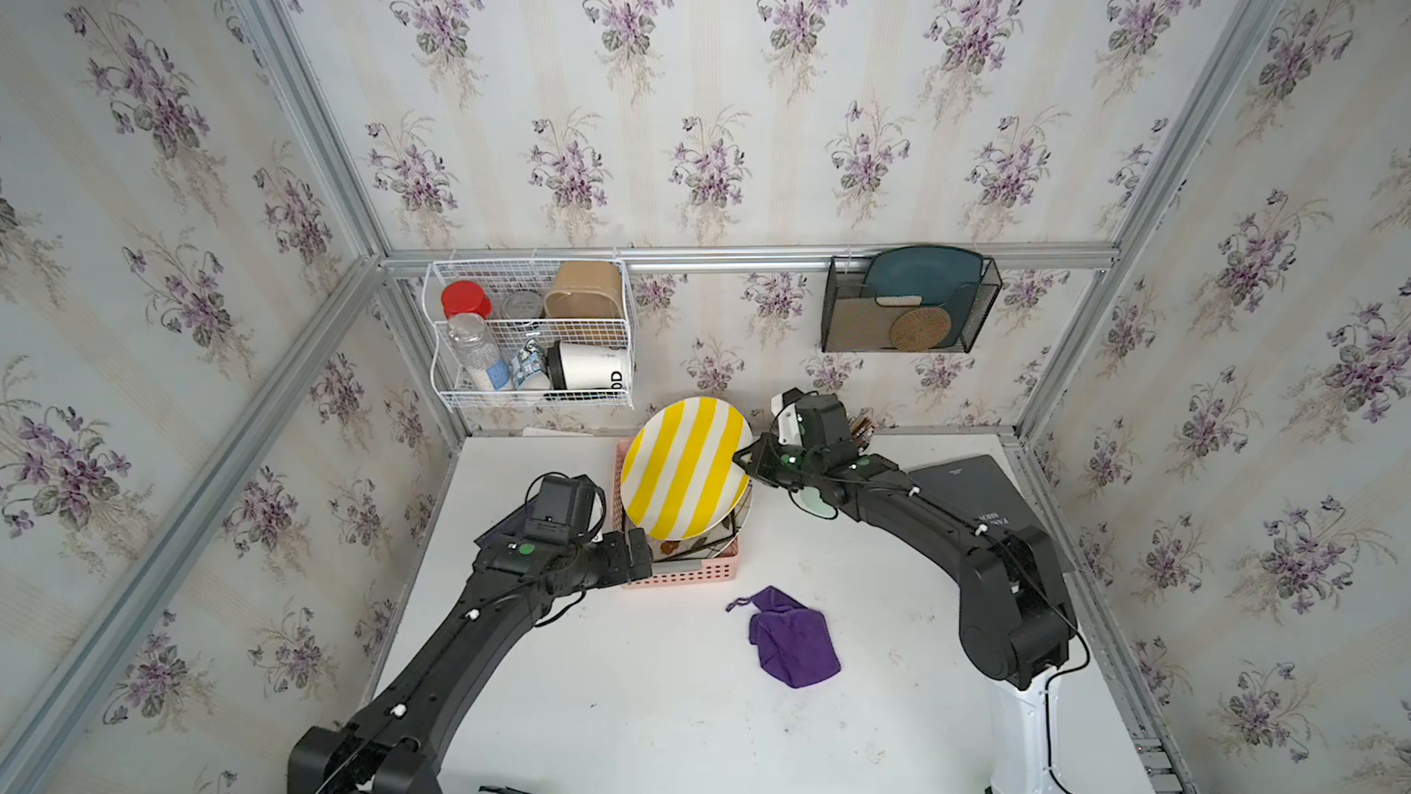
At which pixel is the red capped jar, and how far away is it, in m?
(457, 298), 0.933 m
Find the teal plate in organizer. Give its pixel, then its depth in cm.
(901, 276), 93.9 cm
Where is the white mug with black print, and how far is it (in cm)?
(569, 364), 95.3 cm
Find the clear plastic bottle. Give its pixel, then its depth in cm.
(472, 346), 87.6 cm
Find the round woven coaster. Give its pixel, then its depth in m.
(914, 329), 0.991 m
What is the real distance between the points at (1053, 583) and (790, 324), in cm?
68.9
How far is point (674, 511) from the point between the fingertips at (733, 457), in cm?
13.1
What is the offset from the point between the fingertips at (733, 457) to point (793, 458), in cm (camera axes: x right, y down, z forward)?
8.1, 0.7, -11.5
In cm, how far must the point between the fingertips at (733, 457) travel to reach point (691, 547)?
16.5
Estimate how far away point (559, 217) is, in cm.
94.4
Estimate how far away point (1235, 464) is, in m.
0.785
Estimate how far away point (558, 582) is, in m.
0.593
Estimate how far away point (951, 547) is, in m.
0.586
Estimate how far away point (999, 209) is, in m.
0.938
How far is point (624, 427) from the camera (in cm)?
123.8
